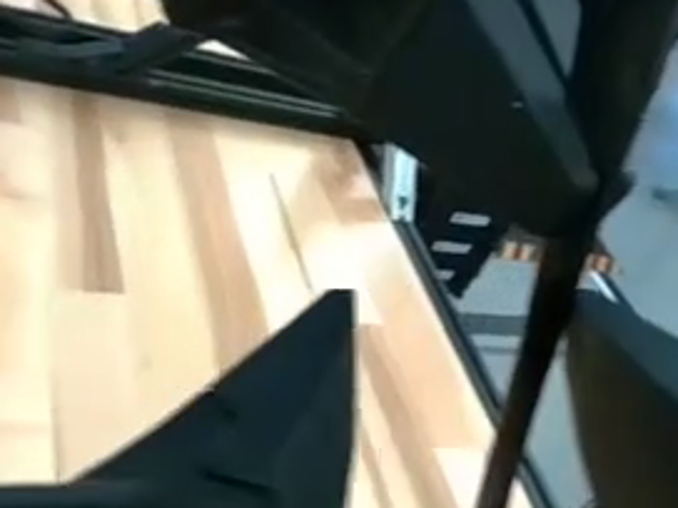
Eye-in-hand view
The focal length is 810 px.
- distance from the surface at (56, 337) to the surface at (382, 83)?
Options: 6.4 inches | 14.8 inches | 9.7 inches | 22.4 inches
- 14.8 inches
- Which sits further from the lens, the surface at (56, 337) or the surface at (472, 170)?
Options: the surface at (56, 337) | the surface at (472, 170)
- the surface at (56, 337)
- So how far away from us is the surface at (305, 265) in this picture?
Options: 8.9 inches | 23.1 inches | 14.3 inches
- 23.1 inches
- From the camera's point of view, is the surface at (295, 247) more than 50 inches away?
Options: No | Yes
- No
- Estimate the distance from the camera to the surface at (395, 290).
Options: 23.9 inches | 16.2 inches | 11.0 inches
- 23.9 inches
- Tell me the distance from the viewpoint to the surface at (33, 305).
Options: 40.0 inches | 3.8 inches | 8.3 inches | 18.2 inches
- 18.2 inches
